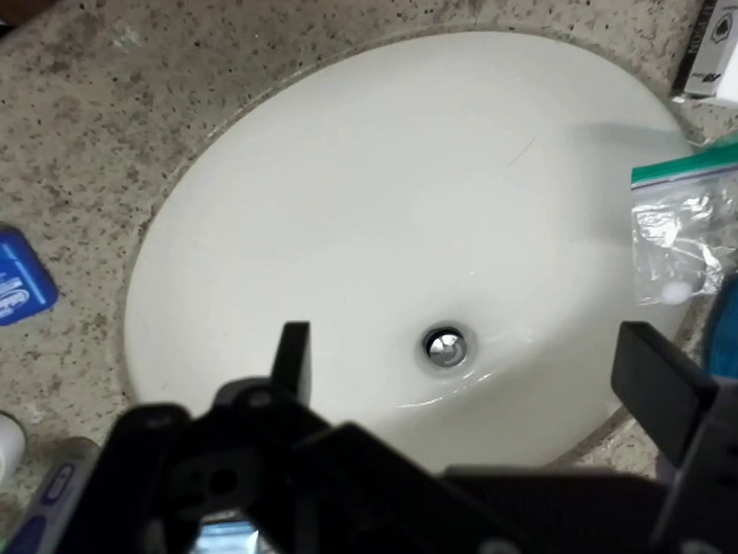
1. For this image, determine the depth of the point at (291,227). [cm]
Depth: 37.7 centimetres.
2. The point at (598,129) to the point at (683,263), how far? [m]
About 0.110 metres apart.
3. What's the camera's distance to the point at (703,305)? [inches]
Roughly 16.4 inches.
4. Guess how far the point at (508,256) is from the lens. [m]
It's about 0.419 metres away.
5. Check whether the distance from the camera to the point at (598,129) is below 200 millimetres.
no
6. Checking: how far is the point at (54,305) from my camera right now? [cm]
Its depth is about 35.8 centimetres.
